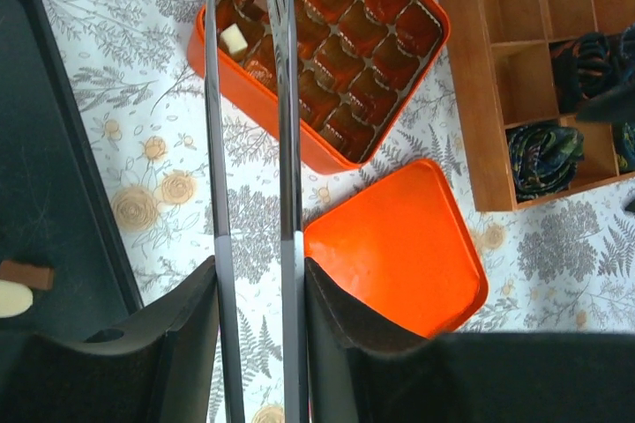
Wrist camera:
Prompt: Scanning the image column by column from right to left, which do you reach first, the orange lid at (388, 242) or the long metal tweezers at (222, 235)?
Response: the orange lid

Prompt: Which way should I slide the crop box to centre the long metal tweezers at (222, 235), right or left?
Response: left

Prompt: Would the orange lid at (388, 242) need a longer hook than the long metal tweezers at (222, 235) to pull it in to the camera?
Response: yes

